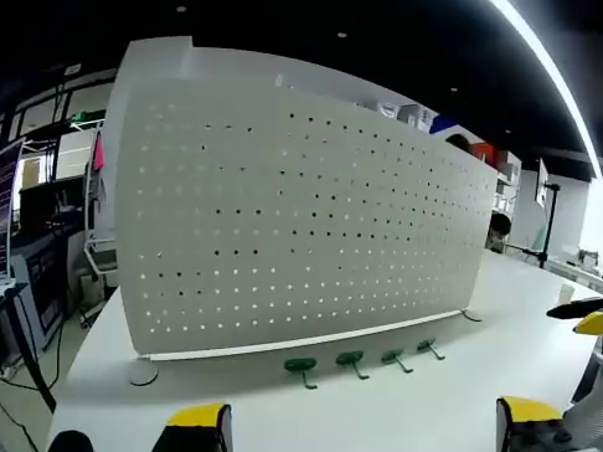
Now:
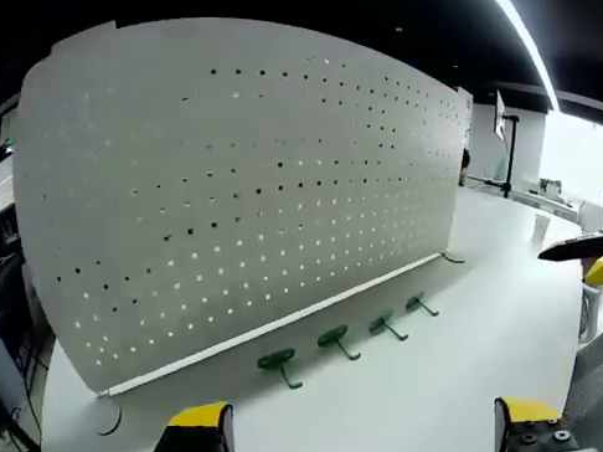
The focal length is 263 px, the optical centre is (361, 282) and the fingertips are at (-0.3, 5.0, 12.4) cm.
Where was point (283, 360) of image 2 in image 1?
[305, 367]
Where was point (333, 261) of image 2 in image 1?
[362, 300]
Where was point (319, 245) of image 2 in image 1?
[352, 285]
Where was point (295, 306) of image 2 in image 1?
[324, 330]
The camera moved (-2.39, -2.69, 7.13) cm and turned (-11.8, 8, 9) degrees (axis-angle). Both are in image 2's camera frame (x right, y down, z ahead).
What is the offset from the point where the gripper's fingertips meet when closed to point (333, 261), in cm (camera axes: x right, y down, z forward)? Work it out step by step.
Match in image 1: (362, 300)
Lens distortion: small
With the camera's turn undone = (362, 300) rotated by (11.8, -8, -9) degrees = (324, 248)
Disparity in y = 248 - 261 = -13 px
Pixels from centre = 248 - 282 = -34 px
Depth = (focal length * move down - pixels from centre * move ahead) / disparity = (263 * (-2.69) - (-34) * 7.13) / (-13) = (-707.47 - (-242.42)) / (-13) = -465.05 / (-13) = 35.8 cm
Right of the camera = (x - centre x) * depth / focal length = (333 - 361) * 35.8 / 263 = -3.8 cm
Down from the camera = (y - centre y) * depth / focal length = (261 - 282) * 35.8 / 263 = -2.9 cm
From the fingertips = (right, down, depth) - fingertips = (-3.8, -2.9, 35.8) - (-0.3, 5.0, 12.4) = (-3.5, -7.9, 23.4) cm
If I closed now, would that point be between the fingertips? no
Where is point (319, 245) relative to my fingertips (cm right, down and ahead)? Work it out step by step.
Match in image 1: (352, 285)
Lens distortion: too large to triangulate
Estimated depth: about 33.7 cm
Right of the camera: about -5.5 cm
Down from the camera: about -4.9 cm
From the fingertips = (right, down, depth) - fingertips = (-5.5, -4.9, 33.7) - (-0.3, 5.0, 12.4) = (-5.2, -9.9, 21.3) cm
If I closed now, would that point be between the fingertips? no
